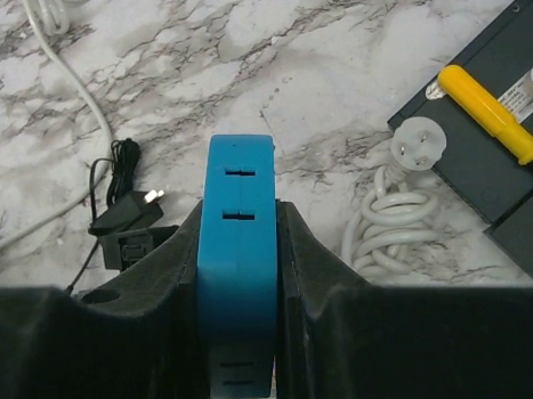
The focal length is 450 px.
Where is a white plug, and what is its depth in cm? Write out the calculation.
Location: (418, 146)
Endpoints: (406, 167), (430, 119)
Size in pixels = sqrt((430 - 406)^2 + (167 - 119)^2) = 54 px
Actual size ≈ 3.4 cm
Depth = focal length * actual size / size in pixels = 450 * 3.4 / 54 = 28.3 cm
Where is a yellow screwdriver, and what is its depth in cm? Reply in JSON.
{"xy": [458, 83], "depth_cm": 29.9}
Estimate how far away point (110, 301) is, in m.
0.073
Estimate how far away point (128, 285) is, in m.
0.080
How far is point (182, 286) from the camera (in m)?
0.081
